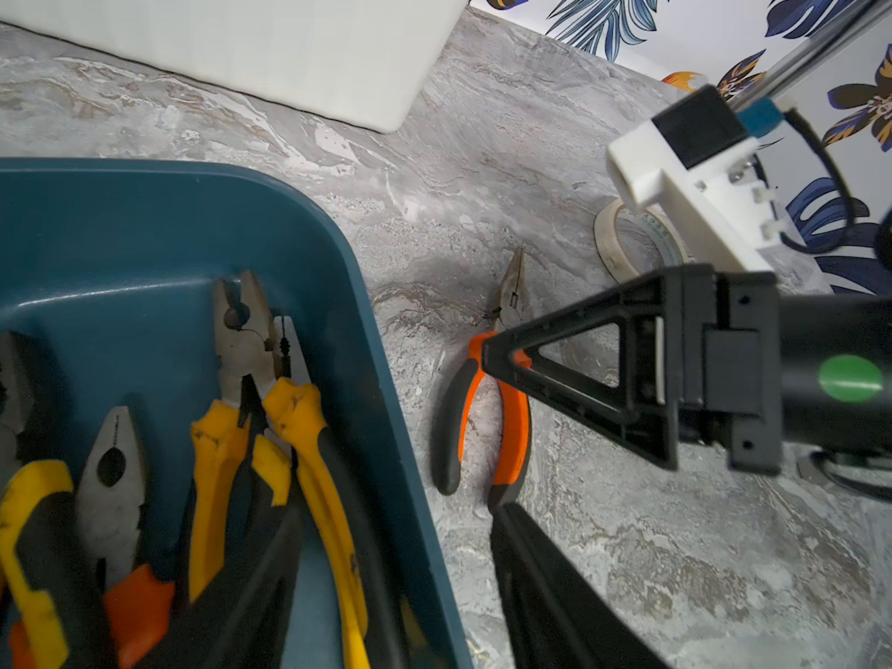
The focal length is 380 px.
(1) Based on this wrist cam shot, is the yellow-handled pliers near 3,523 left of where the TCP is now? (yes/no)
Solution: yes
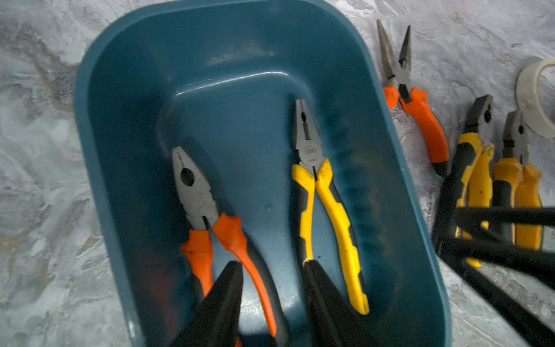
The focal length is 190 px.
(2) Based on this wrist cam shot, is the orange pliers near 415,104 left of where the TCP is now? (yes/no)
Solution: no
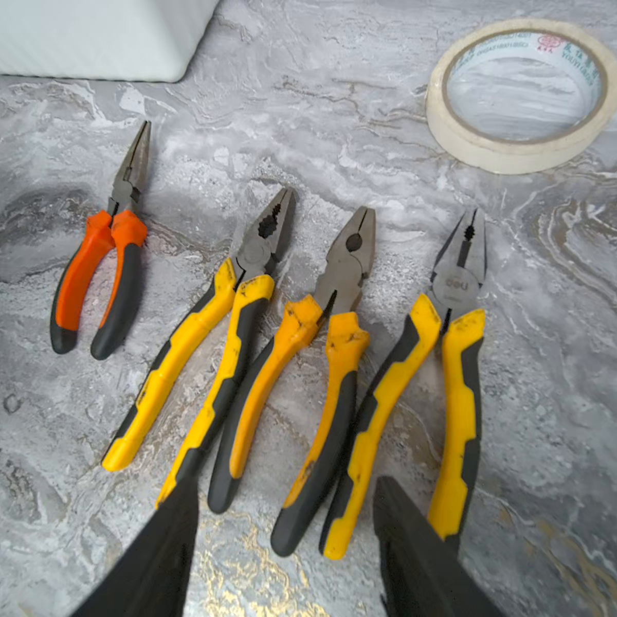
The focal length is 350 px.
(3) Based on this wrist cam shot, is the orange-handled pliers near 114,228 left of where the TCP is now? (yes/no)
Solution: yes
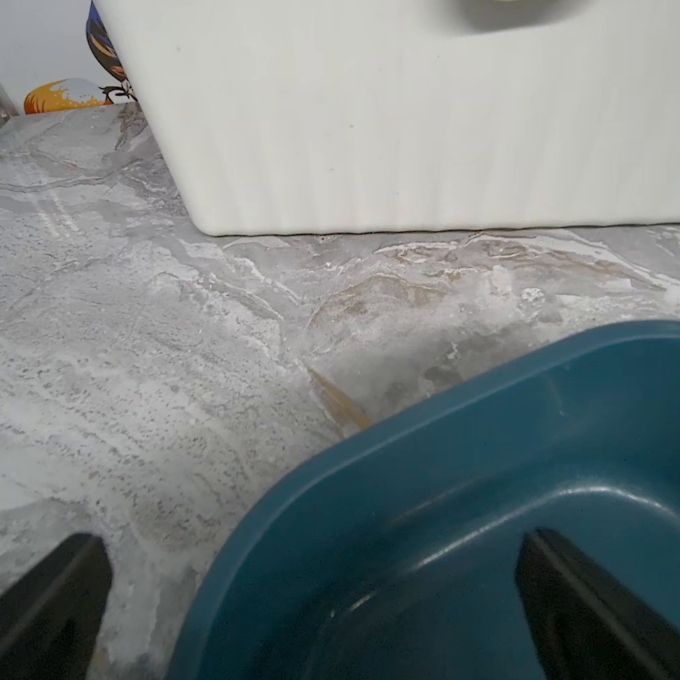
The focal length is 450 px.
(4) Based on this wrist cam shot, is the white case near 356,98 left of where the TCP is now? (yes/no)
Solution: no
